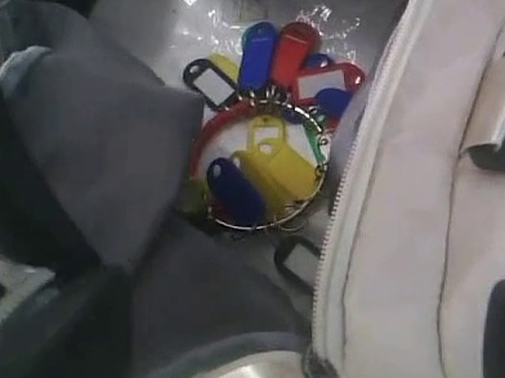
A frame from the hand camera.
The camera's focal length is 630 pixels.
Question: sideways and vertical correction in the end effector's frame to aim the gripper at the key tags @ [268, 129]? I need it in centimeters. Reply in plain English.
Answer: In the gripper's frame, pointing the fingers straight at the key tags @ [268, 129] calls for a shift of 2.2 cm to the left and 4.6 cm down.

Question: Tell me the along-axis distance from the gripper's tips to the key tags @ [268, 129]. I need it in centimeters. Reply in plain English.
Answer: The axial distance from the jaws to the key tags @ [268, 129] is 25.9 cm.

